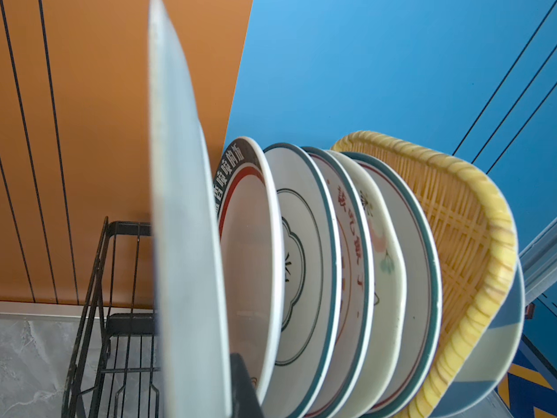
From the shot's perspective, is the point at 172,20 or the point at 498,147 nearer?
the point at 172,20

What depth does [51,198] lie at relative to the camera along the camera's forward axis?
14.00 inches

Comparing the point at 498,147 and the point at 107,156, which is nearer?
the point at 107,156

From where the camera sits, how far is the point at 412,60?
0.379 metres

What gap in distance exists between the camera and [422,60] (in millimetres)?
383

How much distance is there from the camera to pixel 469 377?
0.231 meters

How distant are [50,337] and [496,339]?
53.5 centimetres

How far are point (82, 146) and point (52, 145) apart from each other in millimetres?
35

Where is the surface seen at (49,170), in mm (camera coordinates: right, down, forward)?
(-295, -46, 333)

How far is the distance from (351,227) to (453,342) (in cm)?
8.8

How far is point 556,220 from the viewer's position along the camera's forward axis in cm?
61.1

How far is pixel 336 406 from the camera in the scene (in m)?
0.182

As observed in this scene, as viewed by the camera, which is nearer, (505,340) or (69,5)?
(505,340)

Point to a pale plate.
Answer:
(182, 217)

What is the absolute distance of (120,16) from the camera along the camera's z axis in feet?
0.874

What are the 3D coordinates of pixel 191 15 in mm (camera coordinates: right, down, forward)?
(-88, -182, 285)

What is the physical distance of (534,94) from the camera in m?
0.451

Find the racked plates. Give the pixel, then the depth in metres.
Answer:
(307, 272), 0.212 metres

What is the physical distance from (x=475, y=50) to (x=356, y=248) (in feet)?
1.096
